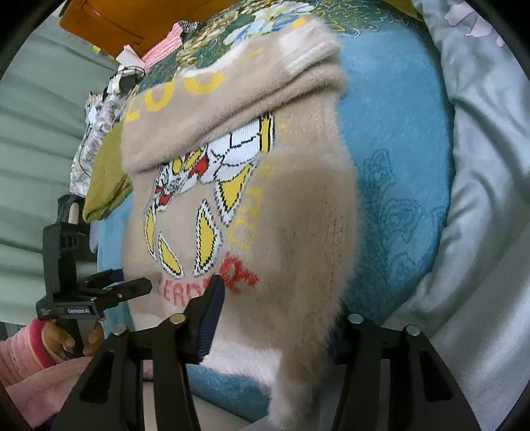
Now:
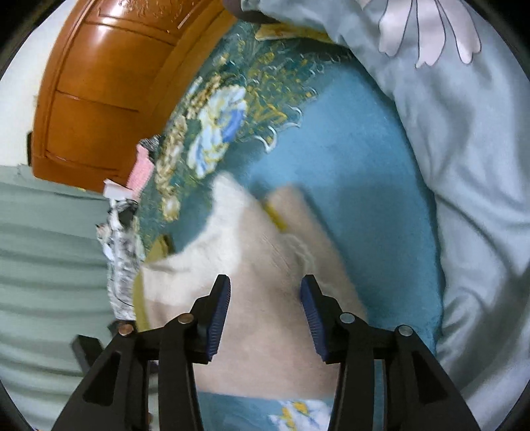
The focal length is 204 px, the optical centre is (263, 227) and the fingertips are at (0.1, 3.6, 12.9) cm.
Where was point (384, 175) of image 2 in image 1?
[415, 85]
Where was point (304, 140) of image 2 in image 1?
[354, 45]
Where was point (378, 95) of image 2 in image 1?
[428, 50]
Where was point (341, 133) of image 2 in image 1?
[388, 52]
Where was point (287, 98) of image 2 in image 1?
[351, 22]
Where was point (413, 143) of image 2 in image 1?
[446, 75]
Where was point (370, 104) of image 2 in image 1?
[419, 50]
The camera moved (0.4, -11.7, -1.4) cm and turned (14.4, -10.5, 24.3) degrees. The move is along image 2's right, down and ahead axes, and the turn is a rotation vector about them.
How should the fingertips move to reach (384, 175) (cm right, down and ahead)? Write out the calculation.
Same point in image 1: (415, 85)
Lens distortion: too large to triangulate
Depth by eye ≈ 14.6 cm
Right of the camera ≈ 10.1 cm
Down from the camera ≈ -4.4 cm
Offset = (right, down, depth) - fingertips = (10.1, -4.4, 14.6) - (0.1, 3.6, 12.9) = (10.0, -8.0, 1.7) cm
If I closed now, would that point be between the fingertips? no
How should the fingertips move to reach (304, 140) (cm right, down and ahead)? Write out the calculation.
Same point in image 1: (354, 45)
Lens distortion: too large to triangulate
Depth by eye ≈ 20.8 cm
Right of the camera ≈ 4.5 cm
Down from the camera ≈ -9.7 cm
Offset = (right, down, depth) - fingertips = (4.5, -9.7, 20.8) - (0.1, 3.6, 12.9) = (4.4, -13.3, 7.9) cm
If I closed now, would that point be between the fingertips? no
